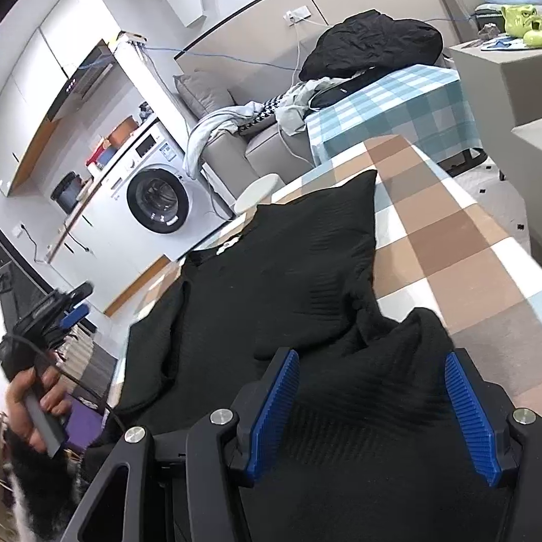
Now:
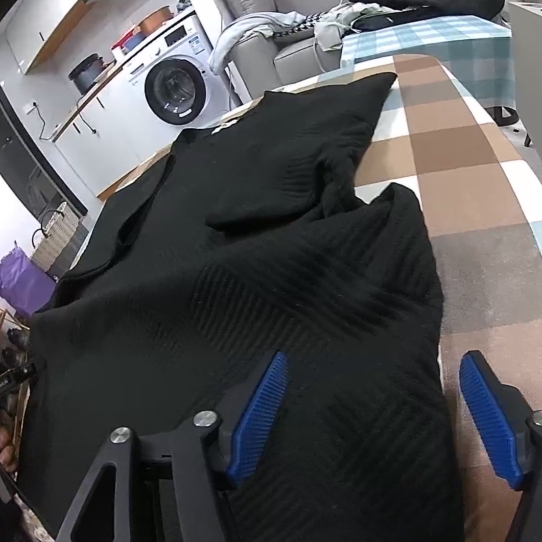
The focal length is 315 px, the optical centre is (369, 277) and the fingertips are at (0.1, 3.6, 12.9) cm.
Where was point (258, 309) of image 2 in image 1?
[332, 428]
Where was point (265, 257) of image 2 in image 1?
[329, 388]
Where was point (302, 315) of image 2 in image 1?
[371, 425]
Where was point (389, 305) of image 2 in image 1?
[440, 404]
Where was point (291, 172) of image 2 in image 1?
[317, 297]
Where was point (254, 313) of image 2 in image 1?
[329, 431]
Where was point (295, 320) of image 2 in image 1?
[365, 429]
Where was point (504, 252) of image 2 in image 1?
[512, 330]
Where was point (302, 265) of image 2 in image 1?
[362, 389]
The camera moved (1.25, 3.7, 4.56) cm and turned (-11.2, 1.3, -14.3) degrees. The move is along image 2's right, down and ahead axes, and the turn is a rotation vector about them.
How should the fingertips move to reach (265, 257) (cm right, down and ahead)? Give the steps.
Same point in image 1: (329, 388)
Lens distortion: too large to triangulate
Depth by eye ≈ 18.3 cm
Right of the camera ≈ -6.3 cm
Down from the camera ≈ -1.2 cm
From the fingertips = (right, down, depth) - fingertips = (-6.3, -1.2, 18.3) - (0.1, 3.6, 12.9) = (-6.4, -4.8, 5.4) cm
Between the fingers? no
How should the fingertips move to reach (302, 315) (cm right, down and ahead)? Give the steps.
Same point in image 1: (371, 425)
Lens distortion: too large to triangulate
Depth by eye ≈ 17.9 cm
Right of the camera = (x - centre x) * depth / focal length = (302 - 369) * 17.9 / 315 = -3.8 cm
Down from the camera = (y - centre y) * depth / focal length = (315 - 277) * 17.9 / 315 = 2.2 cm
From the fingertips = (right, down, depth) - fingertips = (-3.8, 2.2, 17.9) - (0.1, 3.6, 12.9) = (-3.9, -1.4, 5.0) cm
Between the fingers? no
